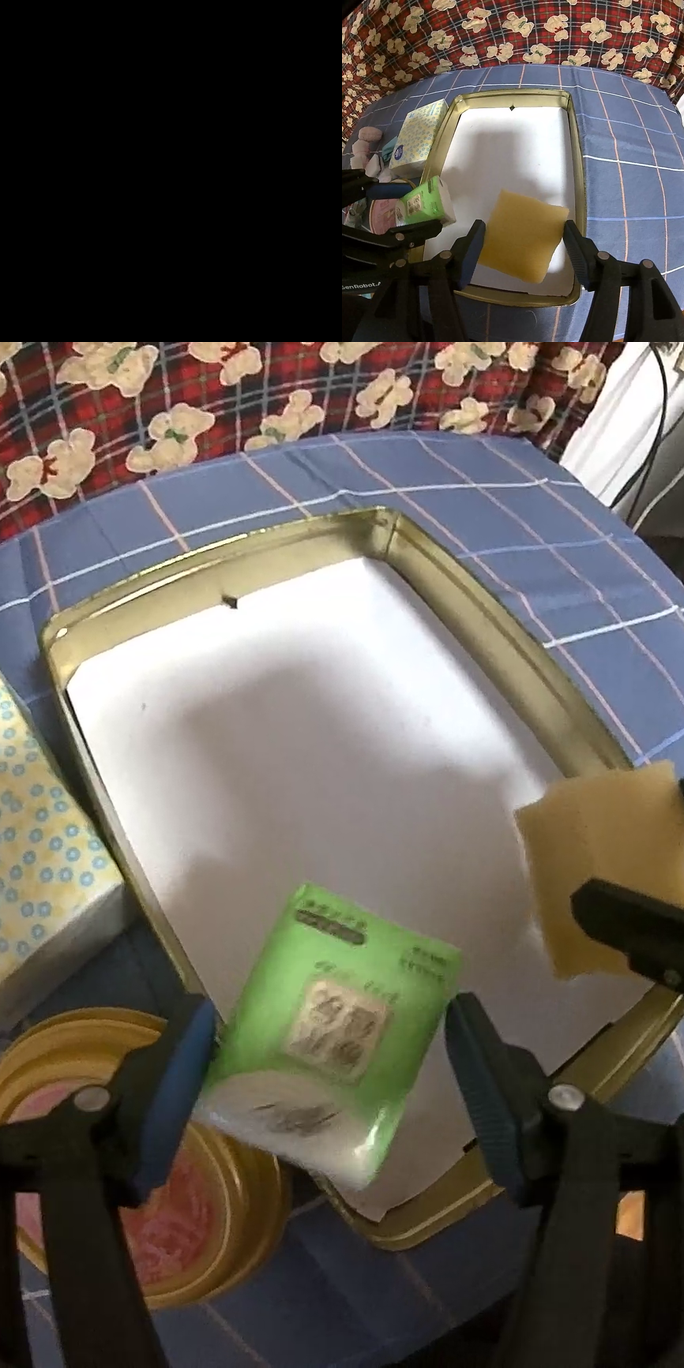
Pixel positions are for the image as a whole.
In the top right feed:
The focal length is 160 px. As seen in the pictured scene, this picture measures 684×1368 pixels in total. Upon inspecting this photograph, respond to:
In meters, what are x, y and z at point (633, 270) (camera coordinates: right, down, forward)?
(0.062, 0.051, 0.054)

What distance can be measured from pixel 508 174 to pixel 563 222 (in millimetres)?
124

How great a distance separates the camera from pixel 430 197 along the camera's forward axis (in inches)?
5.40

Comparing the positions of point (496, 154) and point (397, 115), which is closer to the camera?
point (496, 154)

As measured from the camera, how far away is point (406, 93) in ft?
1.320

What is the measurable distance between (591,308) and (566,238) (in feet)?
0.202

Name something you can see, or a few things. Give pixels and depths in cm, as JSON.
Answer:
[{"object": "gold tray", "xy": [577, 147], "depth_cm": 18.2}, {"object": "yellow sponge", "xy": [524, 233], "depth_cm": 10.9}, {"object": "worktop", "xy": [639, 147], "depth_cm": 22.1}]

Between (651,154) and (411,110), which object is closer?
(651,154)

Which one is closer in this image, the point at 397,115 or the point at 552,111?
the point at 552,111

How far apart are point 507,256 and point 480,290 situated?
99 millimetres

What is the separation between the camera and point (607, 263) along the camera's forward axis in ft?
0.196

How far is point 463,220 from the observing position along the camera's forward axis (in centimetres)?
20.1

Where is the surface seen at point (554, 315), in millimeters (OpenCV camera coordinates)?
(49, 181, 137)

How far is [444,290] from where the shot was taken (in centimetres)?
4.8

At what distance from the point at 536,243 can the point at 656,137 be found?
0.319m

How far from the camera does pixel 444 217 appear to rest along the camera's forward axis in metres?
0.131

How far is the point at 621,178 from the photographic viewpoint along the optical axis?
0.666 feet

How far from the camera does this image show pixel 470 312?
0.489ft
